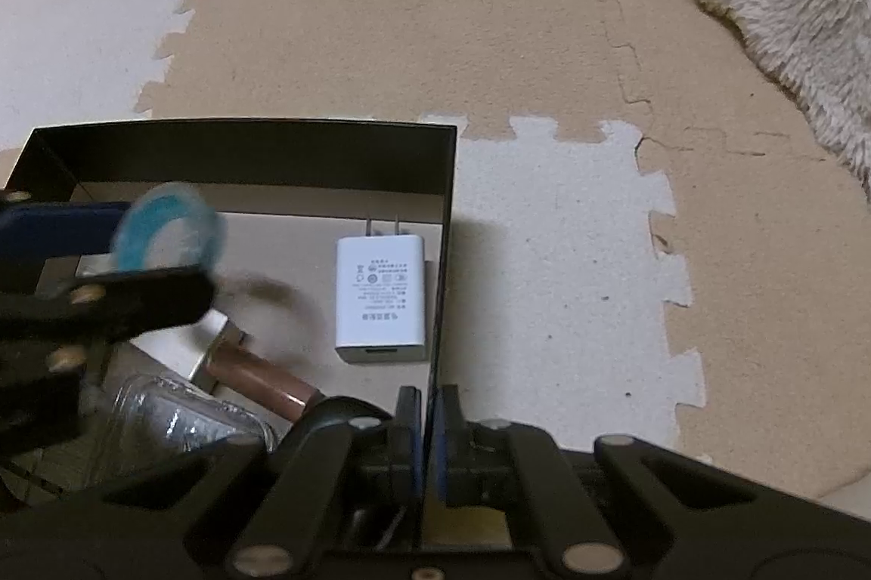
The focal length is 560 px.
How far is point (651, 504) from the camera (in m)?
0.066
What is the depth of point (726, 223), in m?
0.256
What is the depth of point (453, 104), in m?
0.291
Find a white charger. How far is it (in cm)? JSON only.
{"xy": [381, 299], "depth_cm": 21.5}
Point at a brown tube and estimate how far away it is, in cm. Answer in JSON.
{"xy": [262, 378], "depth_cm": 20.7}
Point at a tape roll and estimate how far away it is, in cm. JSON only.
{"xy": [194, 208], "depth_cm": 16.7}
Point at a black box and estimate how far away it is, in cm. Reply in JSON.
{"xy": [240, 159], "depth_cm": 22.6}
